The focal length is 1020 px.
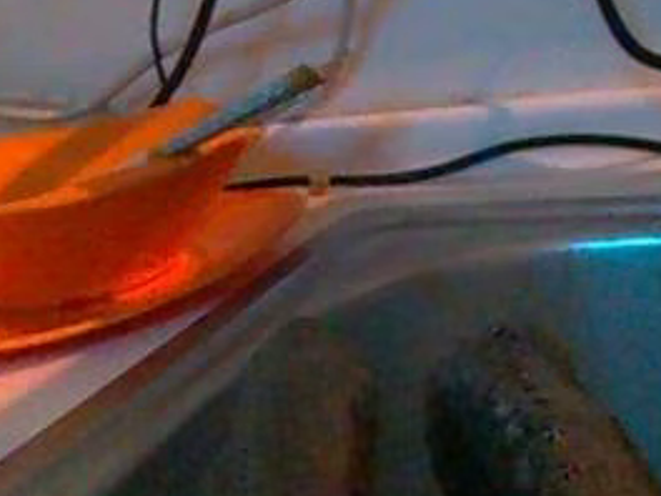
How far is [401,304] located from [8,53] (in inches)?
13.41

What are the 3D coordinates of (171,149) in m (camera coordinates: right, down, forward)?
(-0.060, -0.037, 0.384)

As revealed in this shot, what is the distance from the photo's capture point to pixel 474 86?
0.515 meters

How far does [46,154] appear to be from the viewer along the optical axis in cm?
50.7

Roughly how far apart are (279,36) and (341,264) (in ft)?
0.537

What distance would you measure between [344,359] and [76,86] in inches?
21.44

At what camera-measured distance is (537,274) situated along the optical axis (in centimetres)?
41.6

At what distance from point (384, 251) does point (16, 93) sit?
0.310m

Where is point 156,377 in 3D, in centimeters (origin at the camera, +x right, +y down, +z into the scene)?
(-5.9, 4.4, 34.0)

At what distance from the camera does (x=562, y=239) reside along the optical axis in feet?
1.366

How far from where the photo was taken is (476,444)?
0.262ft

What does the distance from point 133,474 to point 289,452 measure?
226 millimetres

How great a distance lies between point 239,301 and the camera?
0.396 meters

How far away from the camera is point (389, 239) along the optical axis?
17.46 inches

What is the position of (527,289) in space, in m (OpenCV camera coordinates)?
(0.081, 0.017, 0.416)

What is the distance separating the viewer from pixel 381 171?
53.5 cm

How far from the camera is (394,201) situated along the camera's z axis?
484 millimetres

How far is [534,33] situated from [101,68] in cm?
25.1
